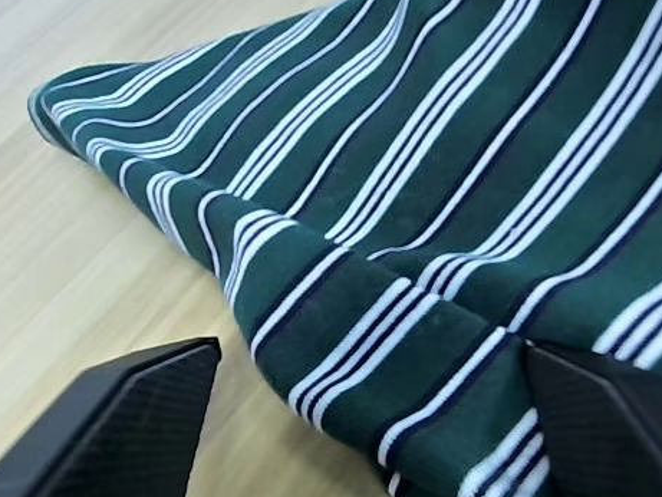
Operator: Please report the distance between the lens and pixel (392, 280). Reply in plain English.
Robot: Close to 9.7 centimeters.
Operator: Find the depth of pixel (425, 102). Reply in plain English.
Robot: Estimated at 13.6 centimeters.
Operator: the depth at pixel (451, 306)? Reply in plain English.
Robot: Somewhere near 9.3 centimeters.
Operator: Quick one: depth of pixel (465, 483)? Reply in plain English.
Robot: Estimated at 7.5 centimeters.
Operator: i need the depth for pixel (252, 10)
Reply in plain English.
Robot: Roughly 23.4 centimeters from the viewpoint.
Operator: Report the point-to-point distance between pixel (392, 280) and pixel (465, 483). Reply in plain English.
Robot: ~4.4 centimeters
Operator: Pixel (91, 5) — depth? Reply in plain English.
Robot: It's 31.0 centimeters away.
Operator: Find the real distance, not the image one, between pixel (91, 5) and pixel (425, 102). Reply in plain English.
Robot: Approximately 27.4 centimeters.
